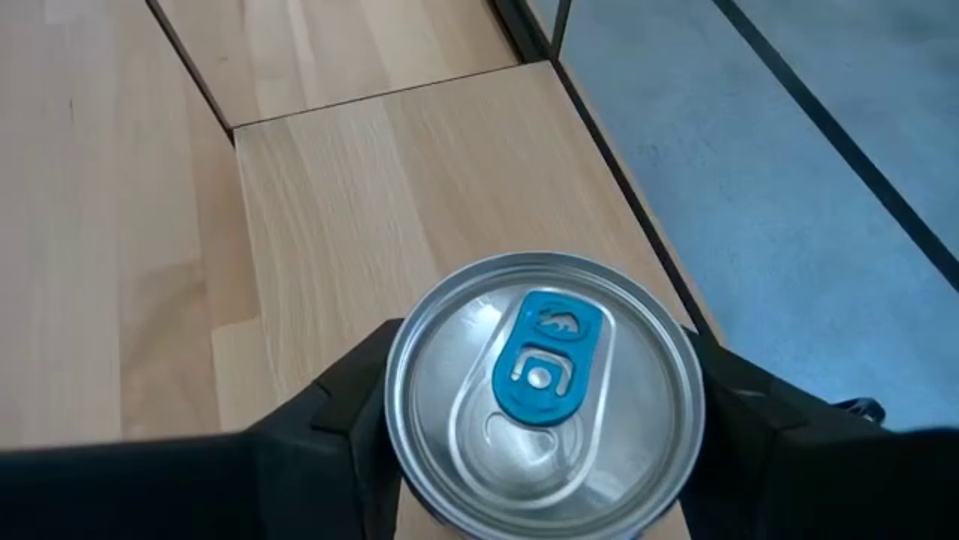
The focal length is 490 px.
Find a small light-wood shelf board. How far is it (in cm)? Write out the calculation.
Position in the image: (288, 54)
Edges: (195, 63), (514, 63)
Span in pixels = 514 − 195 = 319 px
True span ≈ 23.7 cm
Distance from the camera = focal length × true span ÷ span in pixels = 490 × 23.7 ÷ 319 = 36.4 cm
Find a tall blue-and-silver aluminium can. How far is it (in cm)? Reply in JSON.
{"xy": [544, 377], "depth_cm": 7.9}
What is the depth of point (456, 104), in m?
0.289
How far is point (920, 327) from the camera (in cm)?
115.9
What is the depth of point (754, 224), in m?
1.267
